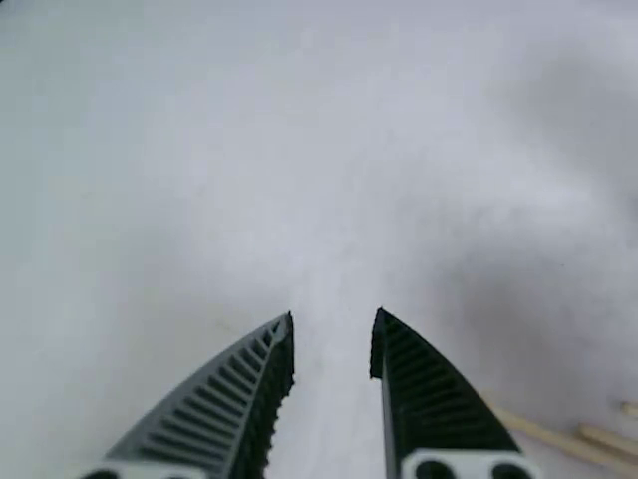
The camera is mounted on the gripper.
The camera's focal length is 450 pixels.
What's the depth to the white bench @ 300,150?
23.5 cm.
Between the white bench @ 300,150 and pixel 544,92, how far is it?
13.2 cm.
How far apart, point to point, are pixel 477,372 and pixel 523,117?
13.4 cm.
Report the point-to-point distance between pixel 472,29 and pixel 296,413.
23.1 cm.
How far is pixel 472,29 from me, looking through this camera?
26.5 cm.
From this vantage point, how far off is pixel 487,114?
23.6 cm.
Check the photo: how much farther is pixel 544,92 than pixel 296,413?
6.1 cm.
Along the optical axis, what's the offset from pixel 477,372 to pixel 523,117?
5.4 cm.
